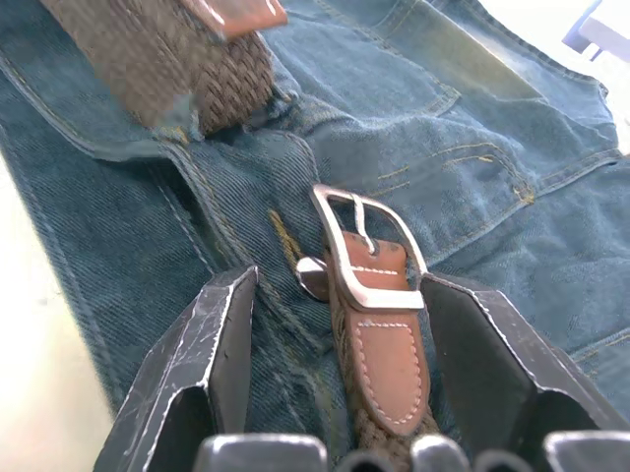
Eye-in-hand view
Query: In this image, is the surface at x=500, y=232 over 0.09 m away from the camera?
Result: yes
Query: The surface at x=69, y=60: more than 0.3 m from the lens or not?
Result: no
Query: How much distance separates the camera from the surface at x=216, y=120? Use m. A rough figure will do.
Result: The distance from the camera to the surface at x=216, y=120 is 0.12 m.
